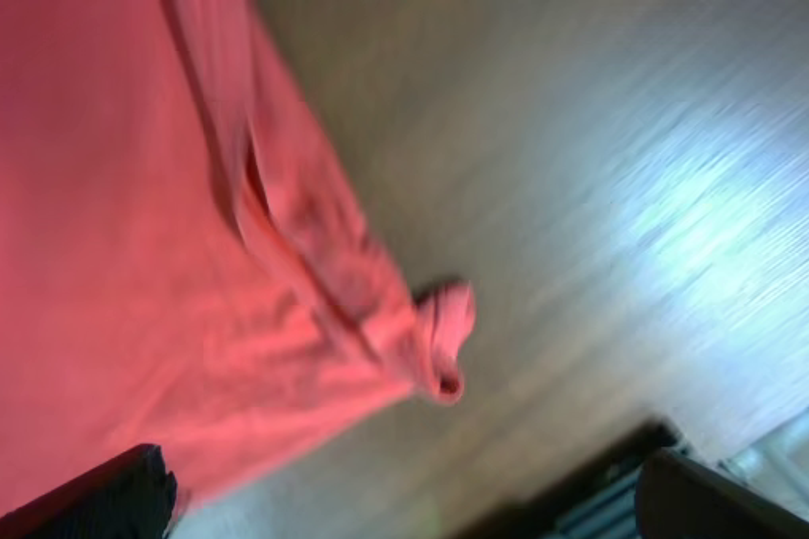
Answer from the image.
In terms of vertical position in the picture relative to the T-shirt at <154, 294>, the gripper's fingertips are further down.
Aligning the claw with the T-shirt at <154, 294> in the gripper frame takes 13.7 centimetres to the left and 5.2 centimetres down.
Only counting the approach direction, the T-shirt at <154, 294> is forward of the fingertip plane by 18.2 centimetres.
